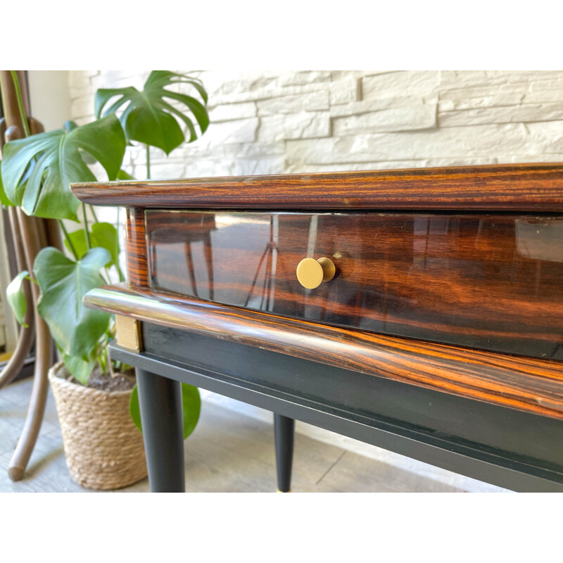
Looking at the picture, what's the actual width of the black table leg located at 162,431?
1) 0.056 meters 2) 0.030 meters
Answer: 1)
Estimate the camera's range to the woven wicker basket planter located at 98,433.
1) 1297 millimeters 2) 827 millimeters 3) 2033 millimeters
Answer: 1)
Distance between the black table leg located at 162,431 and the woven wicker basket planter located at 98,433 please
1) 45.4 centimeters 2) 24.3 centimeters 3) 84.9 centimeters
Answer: 1)
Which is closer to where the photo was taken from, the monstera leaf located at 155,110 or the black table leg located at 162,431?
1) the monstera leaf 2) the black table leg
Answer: 2)
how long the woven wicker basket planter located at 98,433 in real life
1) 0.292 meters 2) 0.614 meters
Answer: 1)
